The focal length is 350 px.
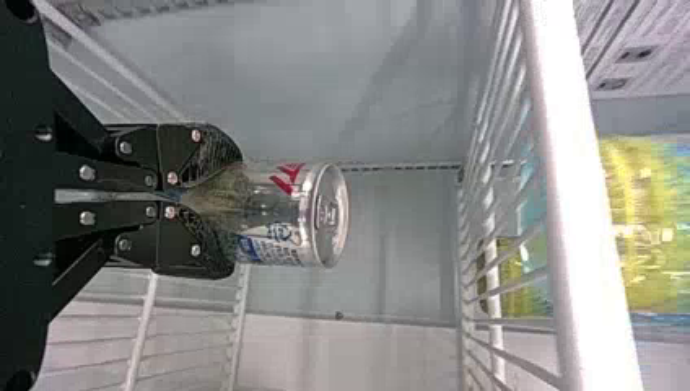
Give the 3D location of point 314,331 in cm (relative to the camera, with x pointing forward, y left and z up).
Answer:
(43.2, 4.4, -16.9)

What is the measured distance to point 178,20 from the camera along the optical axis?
237mm

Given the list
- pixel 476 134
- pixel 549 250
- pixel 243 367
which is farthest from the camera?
pixel 243 367

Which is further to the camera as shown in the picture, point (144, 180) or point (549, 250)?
point (144, 180)

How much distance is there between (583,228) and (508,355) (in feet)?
0.421

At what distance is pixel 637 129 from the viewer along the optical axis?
33.7cm

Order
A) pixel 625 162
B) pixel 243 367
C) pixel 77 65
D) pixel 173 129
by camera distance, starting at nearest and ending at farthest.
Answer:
pixel 625 162, pixel 173 129, pixel 77 65, pixel 243 367

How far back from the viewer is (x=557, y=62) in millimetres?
106

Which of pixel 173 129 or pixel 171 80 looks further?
pixel 171 80

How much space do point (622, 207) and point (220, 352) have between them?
0.455 meters

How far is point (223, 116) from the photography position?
36.0 centimetres

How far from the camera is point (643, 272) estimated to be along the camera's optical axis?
10.9 centimetres

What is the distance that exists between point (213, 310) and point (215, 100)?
0.273 metres

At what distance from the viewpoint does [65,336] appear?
0.495 metres

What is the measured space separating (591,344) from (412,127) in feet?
0.969

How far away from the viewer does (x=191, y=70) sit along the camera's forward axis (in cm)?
29.0

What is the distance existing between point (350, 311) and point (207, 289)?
0.191 meters

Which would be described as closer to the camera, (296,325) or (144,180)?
(144,180)

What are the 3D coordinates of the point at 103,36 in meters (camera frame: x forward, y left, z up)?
(0.254, 0.179, 0.114)

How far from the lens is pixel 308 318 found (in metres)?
0.440

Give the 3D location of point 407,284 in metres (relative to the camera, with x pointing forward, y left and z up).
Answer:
(0.443, -0.072, -0.113)

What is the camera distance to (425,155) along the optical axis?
41.6cm

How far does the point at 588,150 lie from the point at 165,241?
0.492 feet
